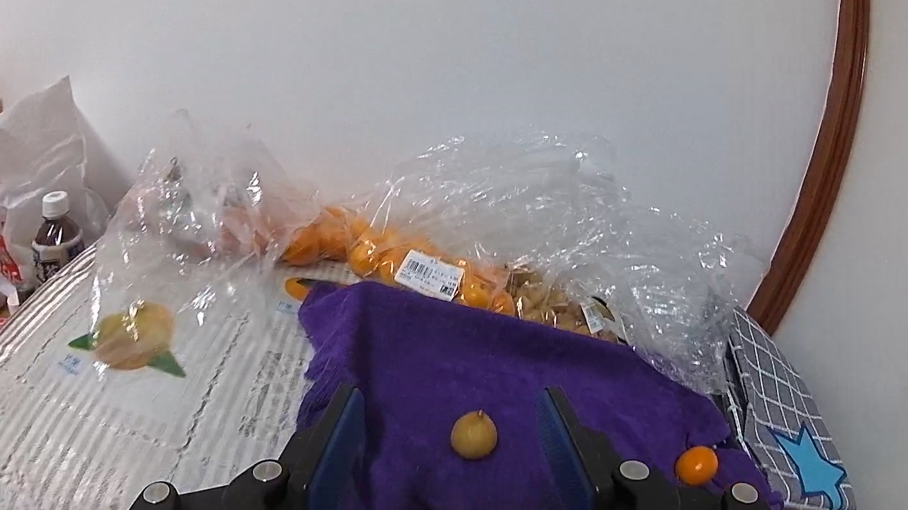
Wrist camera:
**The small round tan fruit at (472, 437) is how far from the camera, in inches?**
8.2 inches or so.

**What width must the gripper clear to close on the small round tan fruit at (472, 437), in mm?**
27 millimeters or so.

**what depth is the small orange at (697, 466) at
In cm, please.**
Its depth is about 23.6 centimeters.

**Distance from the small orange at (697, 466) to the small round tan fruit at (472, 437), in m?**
Close to 0.183 meters.

